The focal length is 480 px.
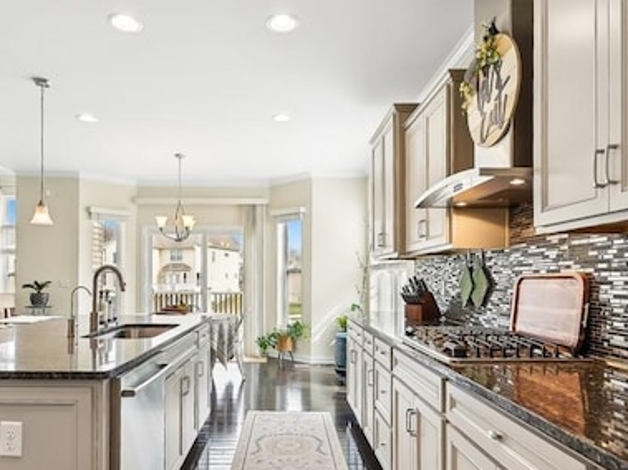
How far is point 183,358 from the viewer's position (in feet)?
9.21

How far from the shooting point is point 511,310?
8.24 feet

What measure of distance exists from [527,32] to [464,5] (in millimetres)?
972

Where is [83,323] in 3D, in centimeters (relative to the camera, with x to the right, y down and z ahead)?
(-153, 59, 307)

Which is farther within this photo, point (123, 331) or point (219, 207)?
point (219, 207)

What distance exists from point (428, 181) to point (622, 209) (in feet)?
5.54

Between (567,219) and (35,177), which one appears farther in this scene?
(35,177)

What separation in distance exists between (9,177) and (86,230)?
67.3 inches

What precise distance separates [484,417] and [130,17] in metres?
2.88

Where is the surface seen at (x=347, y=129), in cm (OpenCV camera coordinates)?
(33, -108, 516)

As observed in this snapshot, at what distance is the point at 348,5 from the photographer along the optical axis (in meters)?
2.89

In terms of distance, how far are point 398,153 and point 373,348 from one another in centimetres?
140

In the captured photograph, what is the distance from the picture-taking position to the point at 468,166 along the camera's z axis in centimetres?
267

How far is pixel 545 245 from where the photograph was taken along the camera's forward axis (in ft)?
7.62

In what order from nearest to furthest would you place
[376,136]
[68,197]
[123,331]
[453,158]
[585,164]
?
[585,164] → [453,158] → [123,331] → [376,136] → [68,197]

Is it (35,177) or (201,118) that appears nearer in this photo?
(201,118)

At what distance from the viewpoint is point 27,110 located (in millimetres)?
4470

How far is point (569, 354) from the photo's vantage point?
191 centimetres

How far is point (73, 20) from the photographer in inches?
117

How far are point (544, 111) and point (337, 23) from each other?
5.61 feet

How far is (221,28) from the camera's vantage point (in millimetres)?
3101

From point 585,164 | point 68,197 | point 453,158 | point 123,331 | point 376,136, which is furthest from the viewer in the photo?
point 68,197

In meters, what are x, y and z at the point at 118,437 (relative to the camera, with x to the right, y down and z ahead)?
(-0.72, 0.75, 1.67)
